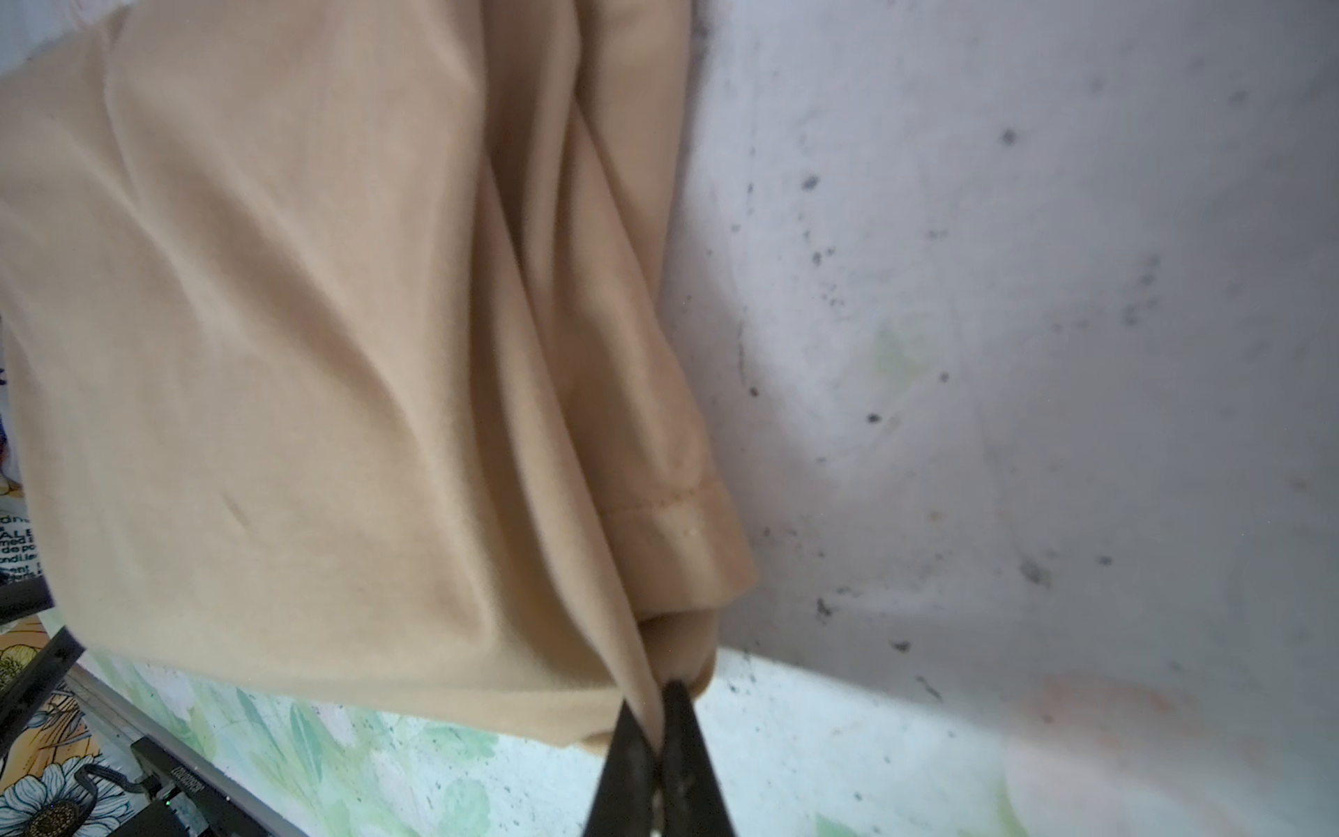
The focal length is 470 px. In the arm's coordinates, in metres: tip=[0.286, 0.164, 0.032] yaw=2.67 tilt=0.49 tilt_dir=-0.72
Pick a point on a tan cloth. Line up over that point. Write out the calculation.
Tan cloth: at (374, 486)
Where the gripper would land: (689, 644)
Error right in the picture ≈ -0.054 m
Error up in the picture ≈ 0.040 m
Picture right, in the arm's axes = (cos(yaw), sin(yaw)) = (cos(2.67), sin(2.67)) = (-0.891, 0.454)
Picture up, in the arm's axes = (-sin(yaw), cos(yaw)) = (-0.454, -0.891)
Move = error right * picture right + error up * picture up = -0.054 * (-0.891, 0.454) + 0.040 * (-0.454, -0.891) = (0.030, -0.060) m
Goal = tip + move = (0.286, 0.164) + (0.030, -0.060) = (0.316, 0.104) m
Length of the move = sqrt(0.030^2 + (-0.060)^2) = 0.067 m
Lined up to begin with (within 0.02 m)? 0.067 >= 0.02, so no
